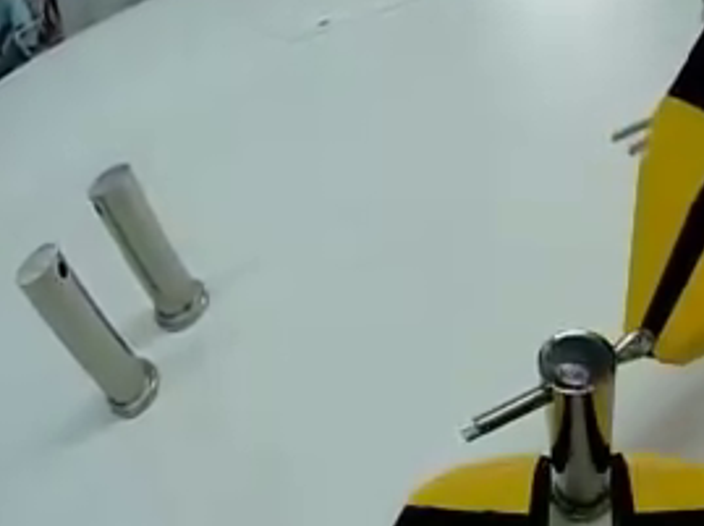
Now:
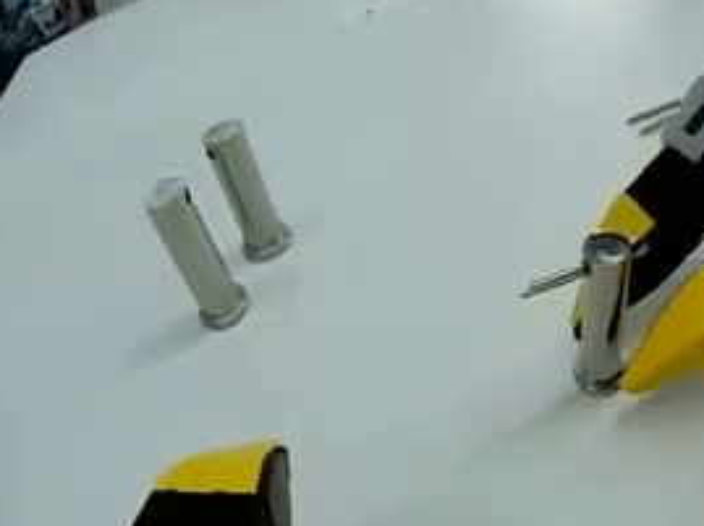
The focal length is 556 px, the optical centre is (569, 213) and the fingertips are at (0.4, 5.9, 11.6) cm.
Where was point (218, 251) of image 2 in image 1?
[111, 326]
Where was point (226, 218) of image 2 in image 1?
[126, 282]
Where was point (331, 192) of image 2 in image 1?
[266, 234]
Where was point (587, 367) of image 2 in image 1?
[568, 493]
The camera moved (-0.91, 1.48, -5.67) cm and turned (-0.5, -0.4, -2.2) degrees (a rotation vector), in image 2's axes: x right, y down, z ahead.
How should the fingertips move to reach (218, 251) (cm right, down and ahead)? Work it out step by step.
Match in image 1: (111, 326)
Lens distortion: too large to triangulate
Estimated depth ≈ 19.5 cm
Right of the camera ≈ -14.5 cm
Down from the camera ≈ 1.6 cm
From the fingertips = (right, down, depth) - fingertips = (-14.5, 1.6, 19.5) - (0.4, 5.9, 11.6) = (-14.9, -4.3, 7.9) cm
Between the fingers? no
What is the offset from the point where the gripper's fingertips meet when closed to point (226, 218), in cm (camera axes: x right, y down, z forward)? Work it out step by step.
Match in image 1: (126, 282)
Lens distortion: too large to triangulate
Estimated depth ≈ 25.5 cm
Right of the camera ≈ -18.3 cm
Down from the camera ≈ 0.3 cm
From the fingertips = (right, down, depth) - fingertips = (-18.3, 0.3, 25.5) - (0.4, 5.9, 11.6) = (-18.7, -5.6, 13.9) cm
Between the fingers? no
